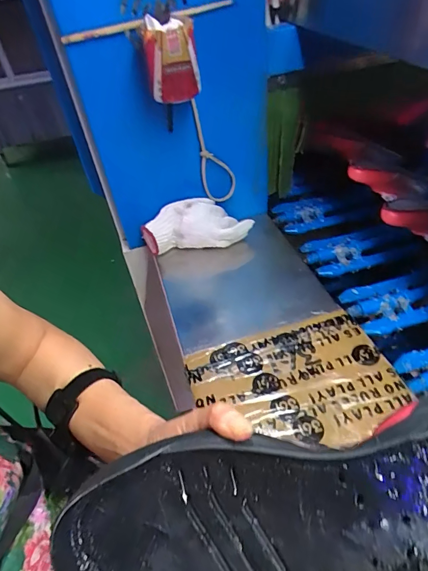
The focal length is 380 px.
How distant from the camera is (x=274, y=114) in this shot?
2.181 ft

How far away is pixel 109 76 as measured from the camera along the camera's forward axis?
21.06 inches

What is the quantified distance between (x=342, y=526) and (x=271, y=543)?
45 mm

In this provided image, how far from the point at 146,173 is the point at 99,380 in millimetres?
382

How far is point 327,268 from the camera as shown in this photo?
2.196ft

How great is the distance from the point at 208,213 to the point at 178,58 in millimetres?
239

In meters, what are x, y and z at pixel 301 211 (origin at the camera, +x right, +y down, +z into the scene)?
(0.182, -0.154, 0.795)

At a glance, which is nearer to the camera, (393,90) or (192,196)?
(192,196)

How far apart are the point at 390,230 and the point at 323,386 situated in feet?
1.22

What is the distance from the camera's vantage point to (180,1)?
0.50 m

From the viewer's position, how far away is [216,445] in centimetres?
23.1

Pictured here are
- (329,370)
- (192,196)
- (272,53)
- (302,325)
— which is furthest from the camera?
(192,196)

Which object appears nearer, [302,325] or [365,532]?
[365,532]

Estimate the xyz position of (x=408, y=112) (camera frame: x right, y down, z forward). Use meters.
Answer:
(0.452, -0.401, 0.889)

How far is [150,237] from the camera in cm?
66.4

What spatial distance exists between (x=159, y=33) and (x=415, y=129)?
0.71 metres

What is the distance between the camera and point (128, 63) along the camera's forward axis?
52.9 cm

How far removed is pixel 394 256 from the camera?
2.209 ft

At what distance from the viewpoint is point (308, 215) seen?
791 millimetres

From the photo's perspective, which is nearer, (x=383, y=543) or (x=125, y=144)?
(x=383, y=543)

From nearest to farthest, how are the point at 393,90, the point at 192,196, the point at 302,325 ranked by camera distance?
the point at 302,325 → the point at 192,196 → the point at 393,90

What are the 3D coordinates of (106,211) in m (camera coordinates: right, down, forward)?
(-0.755, -0.516, 2.680)

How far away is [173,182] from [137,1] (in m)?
0.25
